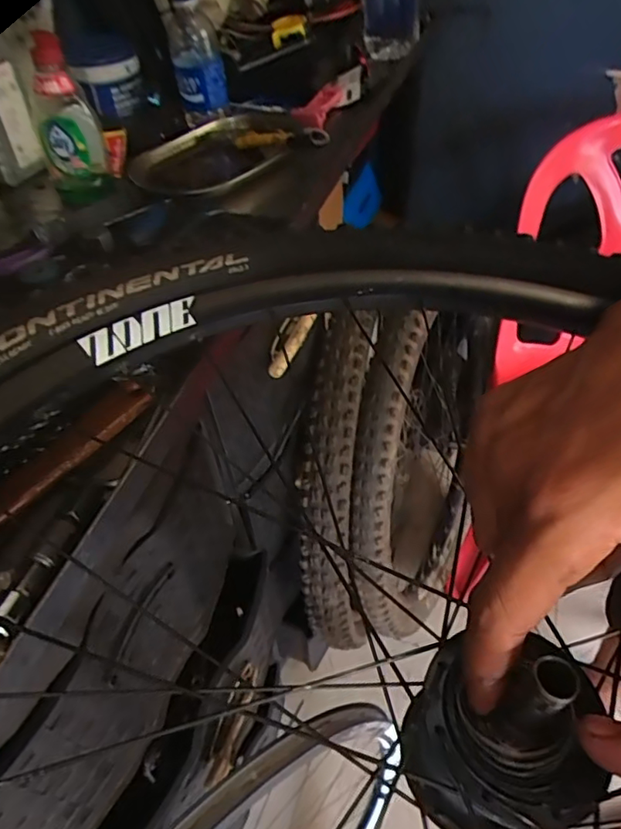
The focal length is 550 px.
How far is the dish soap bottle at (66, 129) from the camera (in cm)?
61.7
